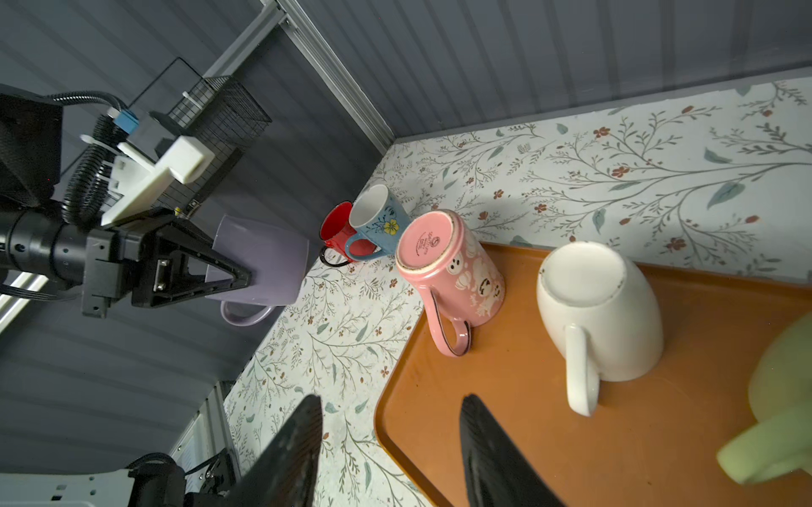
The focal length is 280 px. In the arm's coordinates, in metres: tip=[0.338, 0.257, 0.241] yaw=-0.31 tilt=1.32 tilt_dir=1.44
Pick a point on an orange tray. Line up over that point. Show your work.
Orange tray: at (635, 455)
Where the gripper would land: (561, 498)
Gap right in the picture ~ 0.060 m
Gap up in the picture ~ 0.019 m
Picture right, in the arm's axes = (cos(yaw), sin(yaw)) = (cos(-0.31), sin(-0.31)) = (0.952, -0.305)
Picture up, in the arm's axes = (-sin(yaw), cos(yaw)) = (0.305, 0.952)
Move = gap right * picture right + gap up * picture up = 0.060 * (0.952, -0.305) + 0.019 * (0.305, 0.952) = (0.063, 0.000) m
Goal = tip + move = (0.338, 0.257) + (0.063, 0.000) = (0.401, 0.257) m
Length of the move = sqrt(0.063**2 + 0.000**2) = 0.063 m
Lined up already (within 0.02 m)? 0.063 >= 0.02, so no
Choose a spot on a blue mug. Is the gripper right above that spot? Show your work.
Blue mug: at (379, 219)
Where the gripper would land: (561, 498)
Gap right in the picture ~ -0.115 m
Gap up in the picture ~ 0.300 m
Picture right, in the arm's axes = (cos(yaw), sin(yaw)) = (cos(-0.31), sin(-0.31)) = (0.952, -0.305)
Picture up, in the arm's axes = (-sin(yaw), cos(yaw)) = (0.305, 0.952)
Move = gap right * picture right + gap up * picture up = -0.115 * (0.952, -0.305) + 0.300 * (0.305, 0.952) = (-0.018, 0.321) m
Goal = tip + move = (0.338, 0.257) + (-0.018, 0.321) = (0.320, 0.578) m
Length of the move = sqrt((-0.018)**2 + 0.321**2) = 0.322 m
Lined up (within 0.02 m)? 0.322 >= 0.02, so no
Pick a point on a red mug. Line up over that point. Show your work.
Red mug: at (336, 238)
Where the gripper would land: (561, 498)
Gap right in the picture ~ -0.224 m
Gap up in the picture ~ 0.341 m
Picture right, in the arm's axes = (cos(yaw), sin(yaw)) = (cos(-0.31), sin(-0.31)) = (0.952, -0.305)
Picture up, in the arm's axes = (-sin(yaw), cos(yaw)) = (0.305, 0.952)
Move = gap right * picture right + gap up * picture up = -0.224 * (0.952, -0.305) + 0.341 * (0.305, 0.952) = (-0.109, 0.393) m
Goal = tip + move = (0.338, 0.257) + (-0.109, 0.393) = (0.229, 0.650) m
Length of the move = sqrt((-0.109)**2 + 0.393**2) = 0.408 m
Lined up already (within 0.02 m)? 0.408 >= 0.02, so no
